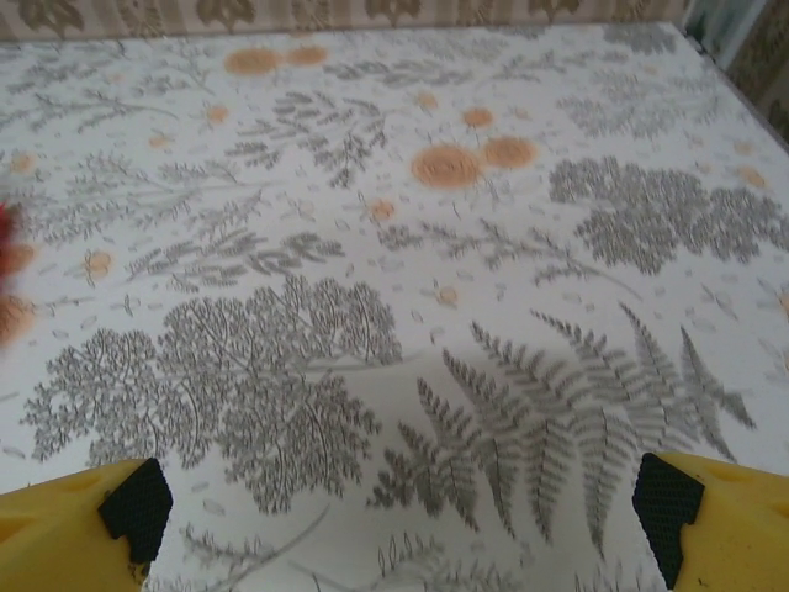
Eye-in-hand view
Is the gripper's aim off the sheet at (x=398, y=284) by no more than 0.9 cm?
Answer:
no
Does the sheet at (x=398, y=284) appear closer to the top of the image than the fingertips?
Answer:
yes
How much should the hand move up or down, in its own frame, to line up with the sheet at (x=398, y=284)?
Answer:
2.2 cm down
